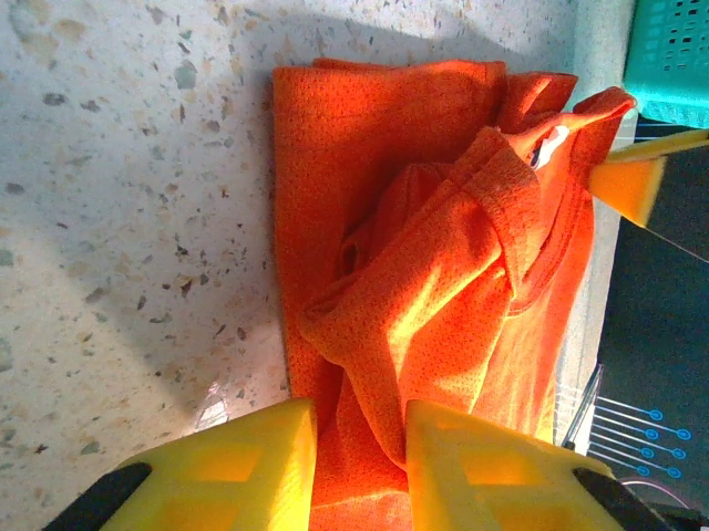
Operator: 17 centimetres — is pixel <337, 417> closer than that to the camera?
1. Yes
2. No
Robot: 1
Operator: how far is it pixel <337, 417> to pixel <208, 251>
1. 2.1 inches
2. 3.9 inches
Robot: 1
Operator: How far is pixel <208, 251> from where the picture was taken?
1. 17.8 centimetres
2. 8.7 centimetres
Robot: 2
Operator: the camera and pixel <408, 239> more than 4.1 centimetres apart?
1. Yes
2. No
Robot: 1
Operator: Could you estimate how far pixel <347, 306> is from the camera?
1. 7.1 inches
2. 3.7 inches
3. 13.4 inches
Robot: 2
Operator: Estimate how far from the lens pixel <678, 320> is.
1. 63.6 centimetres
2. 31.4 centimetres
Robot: 1
